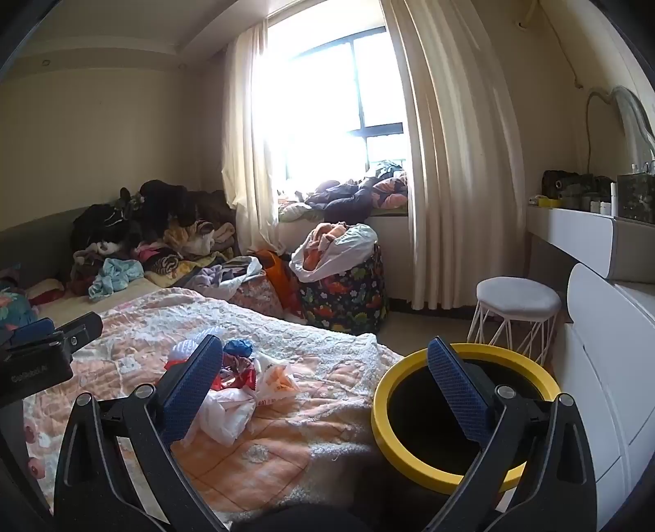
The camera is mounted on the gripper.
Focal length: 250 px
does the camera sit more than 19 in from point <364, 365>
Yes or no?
No.
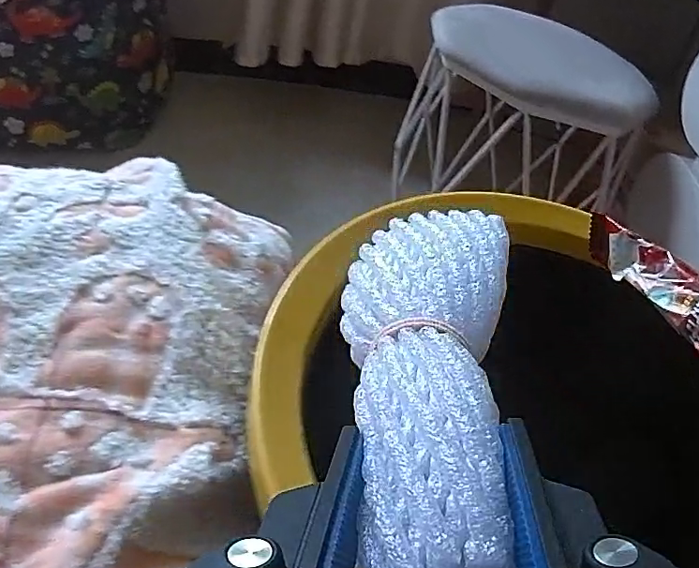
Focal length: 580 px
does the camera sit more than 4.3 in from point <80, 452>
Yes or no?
Yes.
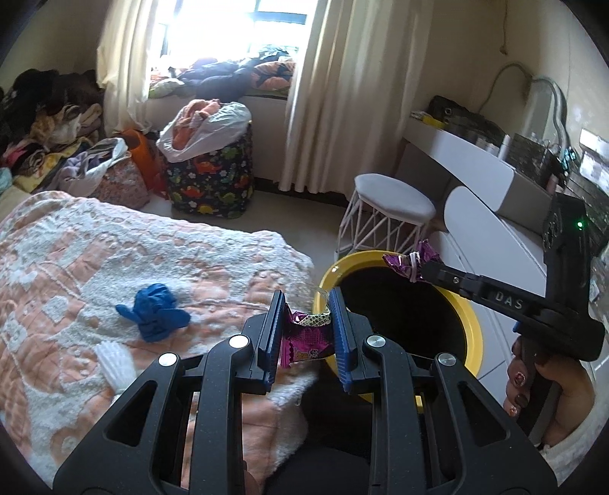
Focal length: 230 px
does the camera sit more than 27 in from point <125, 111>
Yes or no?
Yes.
